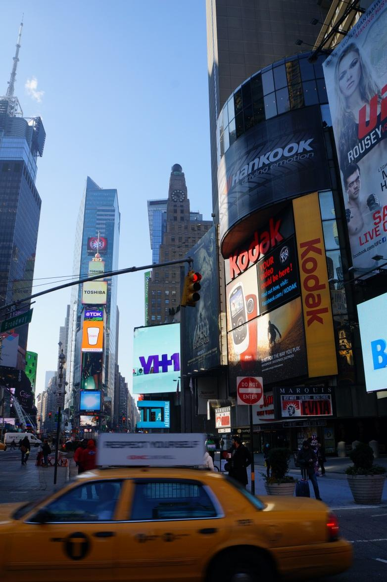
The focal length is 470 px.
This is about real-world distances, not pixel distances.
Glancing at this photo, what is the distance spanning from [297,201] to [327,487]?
86.6ft

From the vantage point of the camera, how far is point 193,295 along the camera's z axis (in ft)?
39.8

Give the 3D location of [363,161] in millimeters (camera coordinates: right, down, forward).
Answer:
(11218, -8556, 31156)

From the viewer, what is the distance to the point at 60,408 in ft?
68.8

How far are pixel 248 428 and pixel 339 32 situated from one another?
39224mm

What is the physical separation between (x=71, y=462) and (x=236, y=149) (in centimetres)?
3242

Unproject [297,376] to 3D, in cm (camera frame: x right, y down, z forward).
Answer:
(817, 674, 3719)

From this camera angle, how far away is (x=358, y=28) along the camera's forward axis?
3338 centimetres

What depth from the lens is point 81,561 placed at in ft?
15.9

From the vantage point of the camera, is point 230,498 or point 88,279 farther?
point 88,279

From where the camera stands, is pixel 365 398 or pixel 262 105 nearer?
pixel 365 398

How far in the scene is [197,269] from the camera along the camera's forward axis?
2544 inches

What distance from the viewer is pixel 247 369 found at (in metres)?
46.7

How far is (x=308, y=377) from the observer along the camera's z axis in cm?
3619

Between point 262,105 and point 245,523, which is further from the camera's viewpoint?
point 262,105

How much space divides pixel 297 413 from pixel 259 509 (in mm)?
30768

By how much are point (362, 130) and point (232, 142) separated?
1827 centimetres

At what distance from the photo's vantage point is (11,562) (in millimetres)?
4824

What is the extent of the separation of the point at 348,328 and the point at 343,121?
1487cm

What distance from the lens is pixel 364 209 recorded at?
31.0 meters

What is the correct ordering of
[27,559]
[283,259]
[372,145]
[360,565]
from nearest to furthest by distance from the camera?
[27,559]
[360,565]
[372,145]
[283,259]

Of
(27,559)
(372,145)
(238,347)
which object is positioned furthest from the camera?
(238,347)

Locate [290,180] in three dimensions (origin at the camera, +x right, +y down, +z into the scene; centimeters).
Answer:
(820, -936, 4003)
